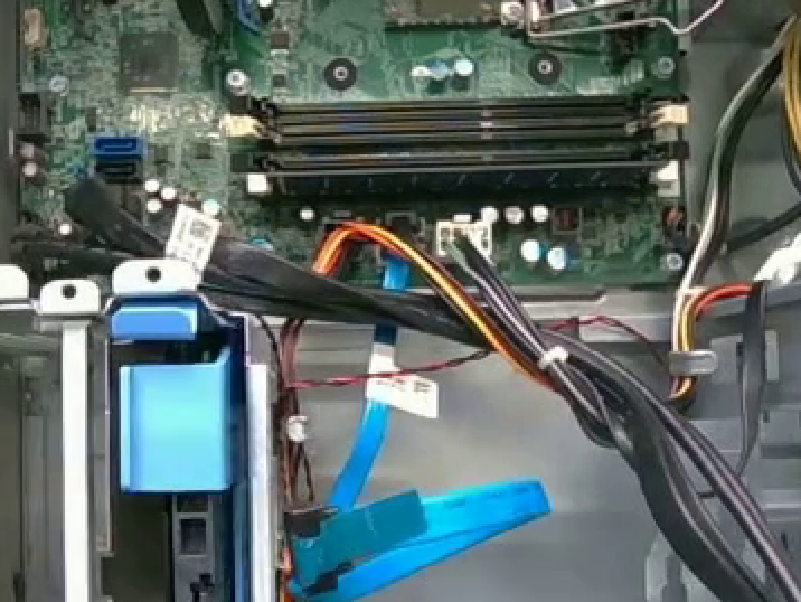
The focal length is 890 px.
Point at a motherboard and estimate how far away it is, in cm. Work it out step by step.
Position in the image: (298, 25)
Endpoints: (20, 44), (680, 53)
Size in the image = sqrt((680 - 20)**2 + (53 - 44)**2) = 660 px
Real size ~ 24.3 cm
Depth = focal length * real size / size in the image = 890 * 24.3 / 660 = 32.8 cm
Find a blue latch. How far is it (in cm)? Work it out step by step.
Position in the image: (370, 547)
Endpoints: (398, 494), (429, 564)
Size in the image = sqrt((429 - 398)**2 + (564 - 494)**2) = 77 px
Real size ~ 1.9 cm
Depth = focal length * real size / size in the image = 890 * 1.9 / 77 = 22.0 cm
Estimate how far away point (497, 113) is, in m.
0.316
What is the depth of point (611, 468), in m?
0.336
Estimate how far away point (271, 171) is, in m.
0.309
